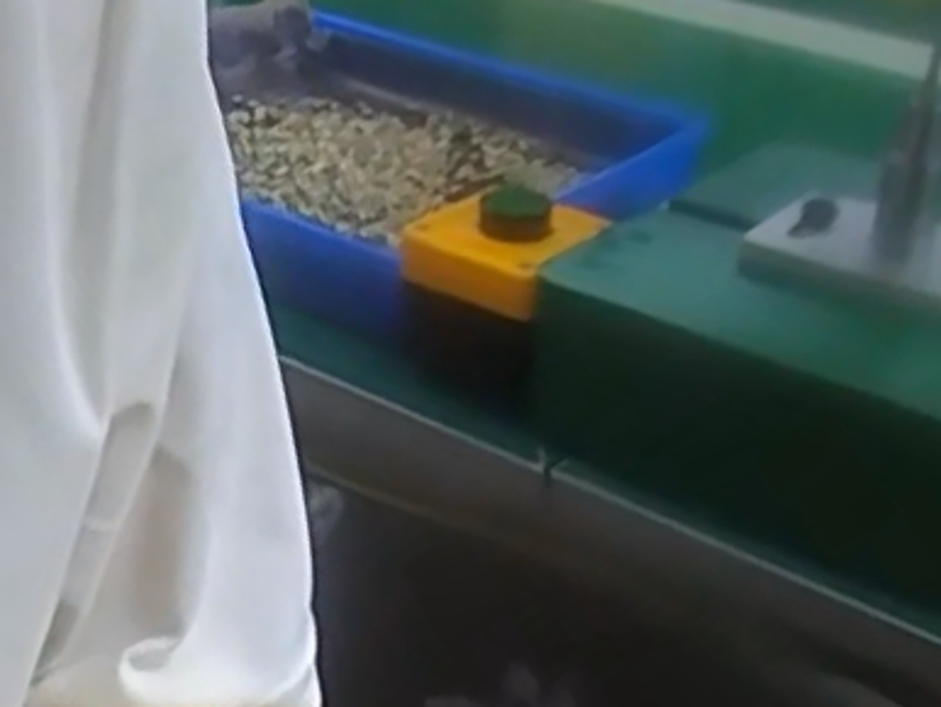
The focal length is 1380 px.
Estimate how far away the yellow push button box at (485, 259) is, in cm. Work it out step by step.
Opposite edges: (405, 226), (607, 226)
True size ≈ 7.8 cm
Size in the image = 607 - 405 = 202 px
Depth = focal length * true size / size in the image = 1380 * 7.8 / 202 = 53.3 cm
